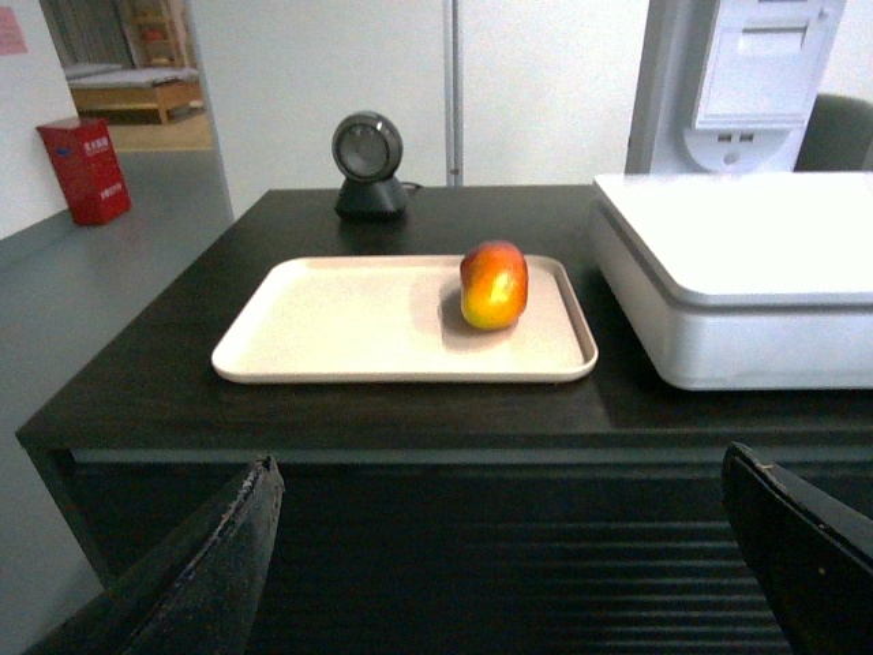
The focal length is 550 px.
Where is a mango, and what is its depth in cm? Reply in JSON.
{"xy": [494, 285], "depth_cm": 45.0}
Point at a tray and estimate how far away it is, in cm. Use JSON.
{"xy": [340, 335], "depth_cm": 47.7}
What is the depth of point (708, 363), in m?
0.360
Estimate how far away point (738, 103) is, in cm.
57.6
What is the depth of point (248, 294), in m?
0.555
